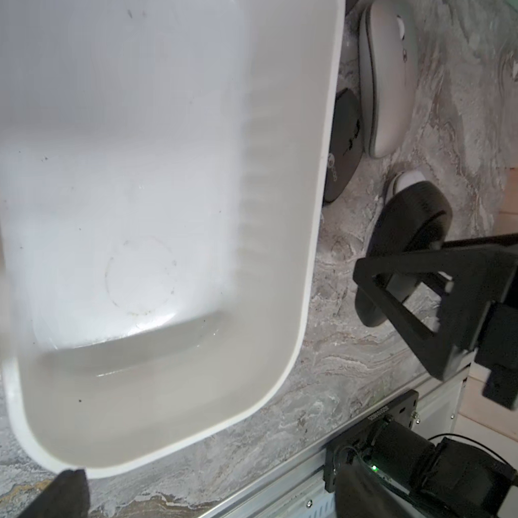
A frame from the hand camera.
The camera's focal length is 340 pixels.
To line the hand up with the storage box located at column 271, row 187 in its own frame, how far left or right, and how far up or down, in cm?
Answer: Right: 3.8cm; up: 4.4cm
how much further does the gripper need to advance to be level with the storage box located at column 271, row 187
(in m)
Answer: Roughly 0.153m
